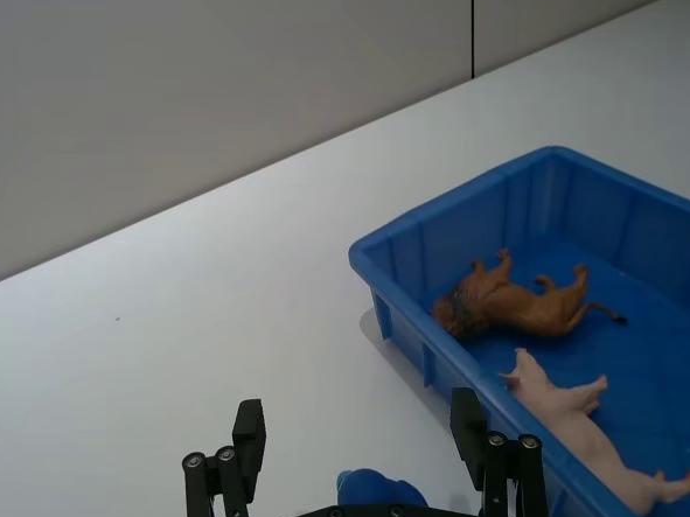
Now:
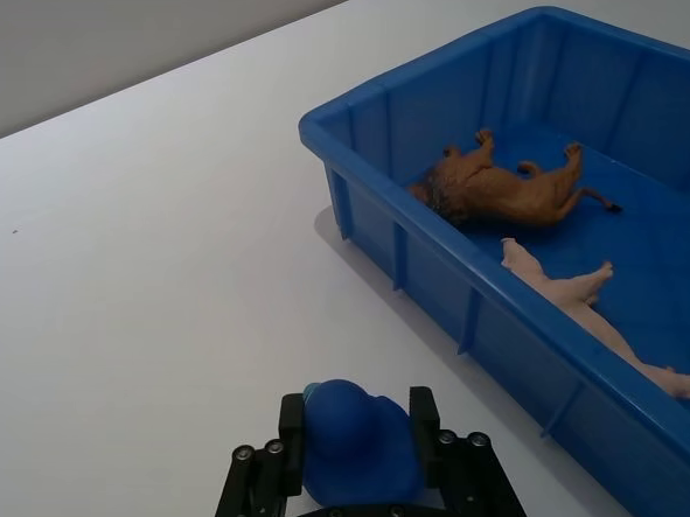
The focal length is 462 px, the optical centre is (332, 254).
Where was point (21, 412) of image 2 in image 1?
[123, 473]
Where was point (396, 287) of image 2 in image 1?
[426, 384]
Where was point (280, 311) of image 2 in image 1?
[330, 399]
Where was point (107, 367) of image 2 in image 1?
[190, 439]
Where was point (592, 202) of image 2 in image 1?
[600, 313]
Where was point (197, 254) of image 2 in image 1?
[263, 345]
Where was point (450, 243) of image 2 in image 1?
[462, 364]
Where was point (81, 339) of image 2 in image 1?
[169, 414]
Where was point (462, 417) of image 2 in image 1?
[479, 503]
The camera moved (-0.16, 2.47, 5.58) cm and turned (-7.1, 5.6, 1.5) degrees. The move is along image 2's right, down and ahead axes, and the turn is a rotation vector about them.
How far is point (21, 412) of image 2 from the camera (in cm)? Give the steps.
In image 1: (123, 473)
Lens distortion: small
Without the rotation = (123, 473) rotated by (7.1, -5.6, -1.5) degrees = (84, 421)
Disparity in x = 84 - 21 = 63 px
Pixels from centre = 84 - 332 = -248 px
Depth = (focal length * move right - pixels from centre * move ahead) / disparity = (462 * (-0.16) - (-248) * 5.58) / 63 = (-73.92 - (-1383.84)) / 63 = 1309.92 / 63 = 20.8 cm
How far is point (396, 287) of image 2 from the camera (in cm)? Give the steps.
In image 1: (426, 384)
Lens distortion: small
Without the rotation = (426, 384) rotated by (7.1, -5.6, -1.5) degrees = (380, 321)
Disparity in y = 321 - 287 = 34 px
Pixels from centre = 321 - 254 = 67 px
Depth = (focal length * move down - pixels from centre * move ahead) / disparity = (462 * 2.47 - 67 * 5.58) / 34 = (1141.14 - 373.86) / 34 = 767.28 / 34 = 22.6 cm
